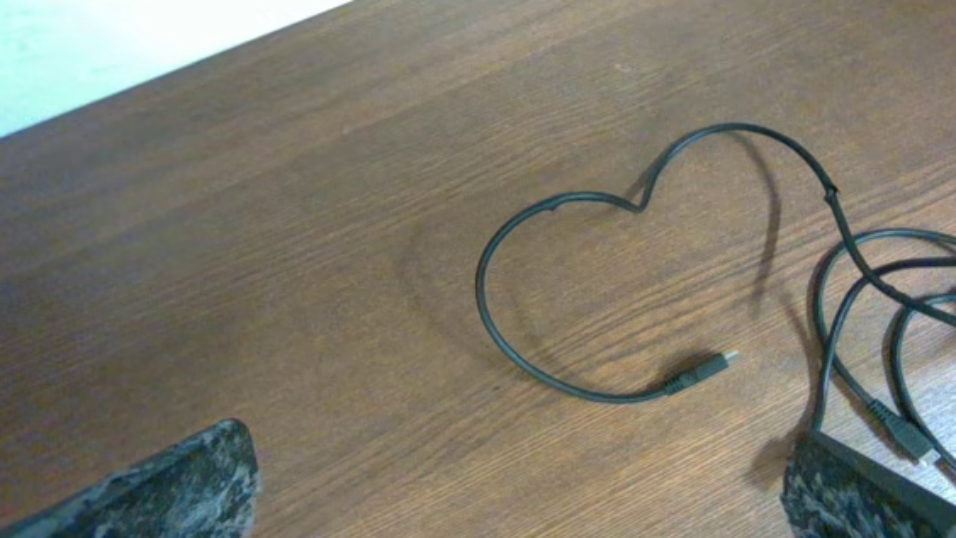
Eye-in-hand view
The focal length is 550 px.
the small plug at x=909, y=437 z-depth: 33 cm
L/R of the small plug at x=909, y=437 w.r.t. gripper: right
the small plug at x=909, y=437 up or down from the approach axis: down
